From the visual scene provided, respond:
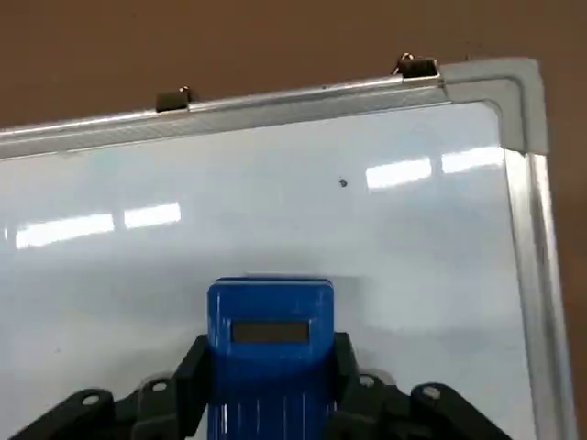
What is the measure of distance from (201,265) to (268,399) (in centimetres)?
7.5

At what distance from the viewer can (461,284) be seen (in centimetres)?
17.0

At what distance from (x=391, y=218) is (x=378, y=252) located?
0.02m

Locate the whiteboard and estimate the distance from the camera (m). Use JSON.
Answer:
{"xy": [367, 229], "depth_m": 0.174}

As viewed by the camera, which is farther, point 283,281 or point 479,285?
point 479,285

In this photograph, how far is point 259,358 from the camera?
0.13 metres

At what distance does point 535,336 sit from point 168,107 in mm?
209

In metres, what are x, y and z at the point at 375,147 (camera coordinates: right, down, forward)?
(0.040, -0.036, 0.173)

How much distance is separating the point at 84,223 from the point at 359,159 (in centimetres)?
14.6

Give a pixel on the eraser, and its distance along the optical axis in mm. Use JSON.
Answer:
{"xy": [271, 353], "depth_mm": 135}

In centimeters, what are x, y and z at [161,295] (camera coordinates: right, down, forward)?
(-6.8, 3.8, 18.2)

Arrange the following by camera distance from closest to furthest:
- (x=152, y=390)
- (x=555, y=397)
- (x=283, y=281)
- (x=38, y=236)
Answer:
(x=152, y=390) < (x=283, y=281) < (x=555, y=397) < (x=38, y=236)

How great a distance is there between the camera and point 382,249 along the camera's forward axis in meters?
0.17

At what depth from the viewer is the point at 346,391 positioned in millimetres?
107

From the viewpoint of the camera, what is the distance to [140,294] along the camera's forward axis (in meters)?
0.18

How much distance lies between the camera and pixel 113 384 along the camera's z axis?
0.18 m

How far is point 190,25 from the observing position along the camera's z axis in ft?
0.62

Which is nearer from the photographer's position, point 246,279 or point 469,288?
point 246,279

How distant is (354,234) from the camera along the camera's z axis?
17.4 centimetres
